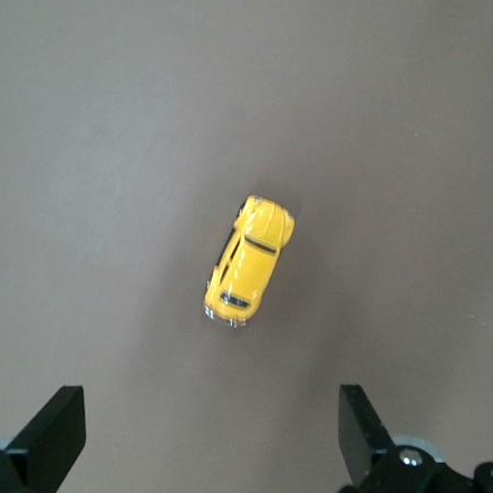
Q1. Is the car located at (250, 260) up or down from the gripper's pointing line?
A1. Move the gripper up.

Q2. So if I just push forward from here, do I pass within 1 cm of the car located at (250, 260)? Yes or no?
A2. no

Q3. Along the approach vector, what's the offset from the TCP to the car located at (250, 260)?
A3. Estimated 19.2 cm.

